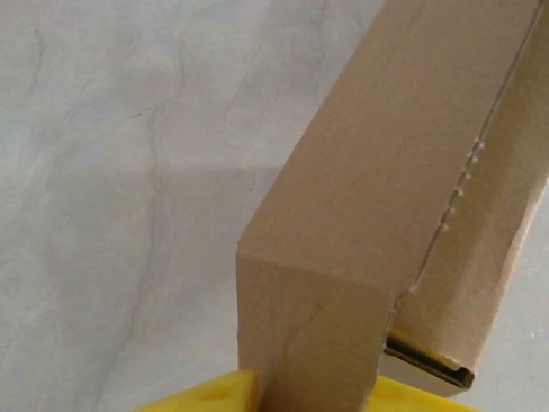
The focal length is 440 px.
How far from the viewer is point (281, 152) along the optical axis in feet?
1.049

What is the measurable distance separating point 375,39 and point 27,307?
0.332m

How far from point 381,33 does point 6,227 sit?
0.352m

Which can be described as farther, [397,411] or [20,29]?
[20,29]

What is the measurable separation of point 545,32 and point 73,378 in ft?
1.103

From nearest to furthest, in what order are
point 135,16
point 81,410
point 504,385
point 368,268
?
point 368,268
point 504,385
point 81,410
point 135,16

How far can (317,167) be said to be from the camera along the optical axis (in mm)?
89

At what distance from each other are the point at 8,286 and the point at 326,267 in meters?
0.348

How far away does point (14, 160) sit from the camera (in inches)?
14.65

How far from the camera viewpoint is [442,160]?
0.233 ft

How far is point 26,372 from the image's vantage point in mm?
322

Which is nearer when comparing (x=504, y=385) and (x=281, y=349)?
(x=281, y=349)

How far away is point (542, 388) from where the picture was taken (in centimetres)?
24.4

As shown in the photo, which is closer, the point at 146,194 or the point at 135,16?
the point at 146,194

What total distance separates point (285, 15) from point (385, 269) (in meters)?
0.324

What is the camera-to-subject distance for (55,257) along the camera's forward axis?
340 millimetres

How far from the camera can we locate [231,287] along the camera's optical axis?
0.994 ft

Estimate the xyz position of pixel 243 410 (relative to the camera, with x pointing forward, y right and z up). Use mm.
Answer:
(73, -5, -35)

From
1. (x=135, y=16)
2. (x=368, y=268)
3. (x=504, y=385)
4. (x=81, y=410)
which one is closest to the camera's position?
(x=368, y=268)

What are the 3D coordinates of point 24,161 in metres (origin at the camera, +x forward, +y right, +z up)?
(0.369, -0.204, 0.036)

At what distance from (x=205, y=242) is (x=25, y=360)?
0.160 meters

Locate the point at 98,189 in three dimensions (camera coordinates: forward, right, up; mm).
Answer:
(347, -135, 12)

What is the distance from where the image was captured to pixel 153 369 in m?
0.301
